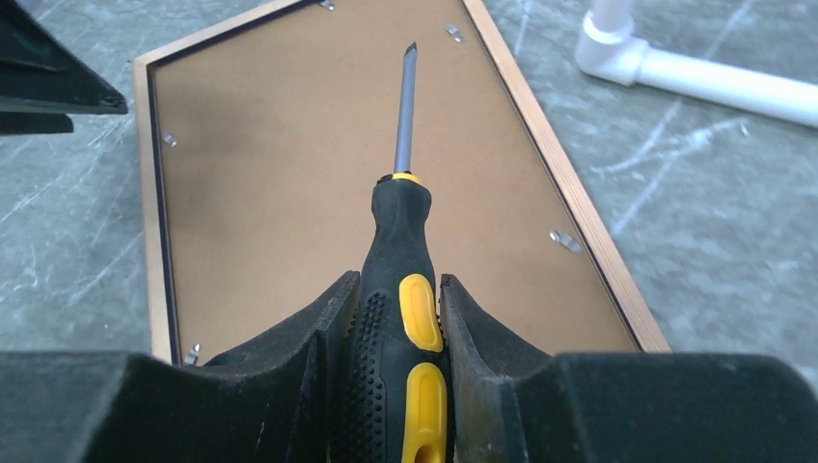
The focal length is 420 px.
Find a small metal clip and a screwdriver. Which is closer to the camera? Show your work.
Small metal clip: pixel (563, 238), depth ≈ 29.3 cm
Screwdriver: pixel (393, 426), depth ≈ 9.1 cm
Depths: 9.1 < 29.3
Answer: screwdriver
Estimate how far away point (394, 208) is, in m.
0.131
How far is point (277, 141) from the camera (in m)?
0.362
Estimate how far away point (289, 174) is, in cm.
34.8
